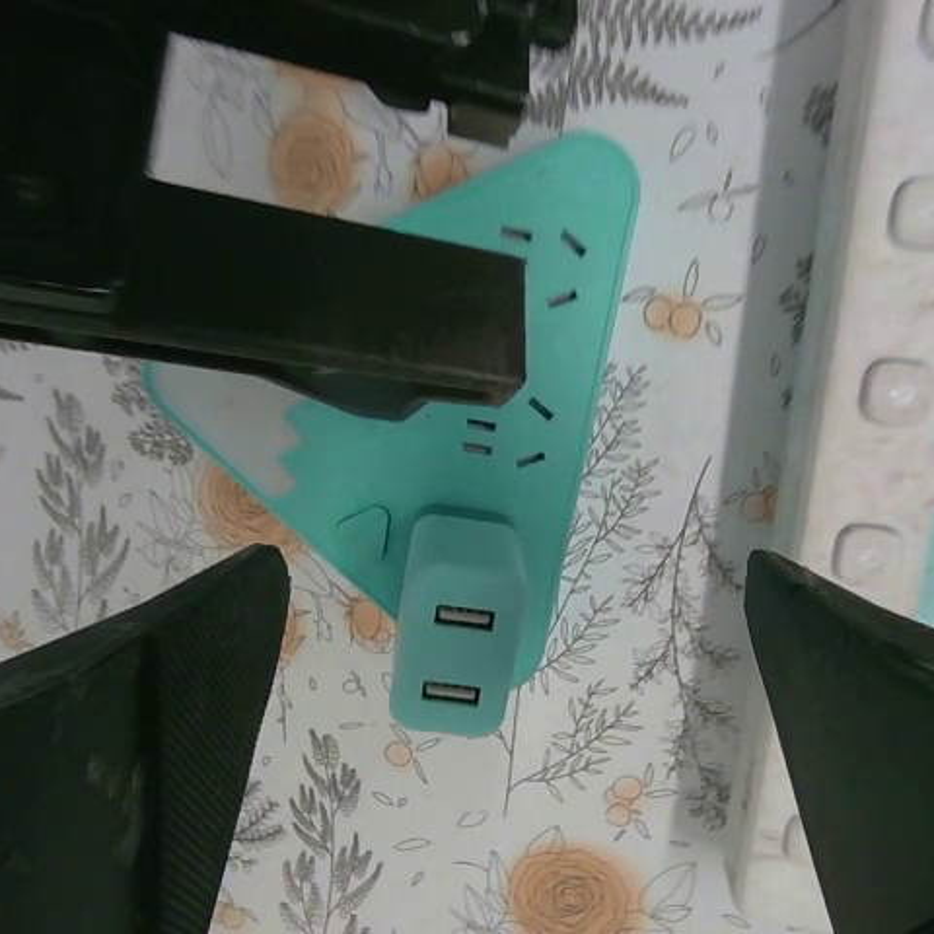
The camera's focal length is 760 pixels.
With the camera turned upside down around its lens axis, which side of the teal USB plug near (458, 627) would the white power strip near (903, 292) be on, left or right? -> left
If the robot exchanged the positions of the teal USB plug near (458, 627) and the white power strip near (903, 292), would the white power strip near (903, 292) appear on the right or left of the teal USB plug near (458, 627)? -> left
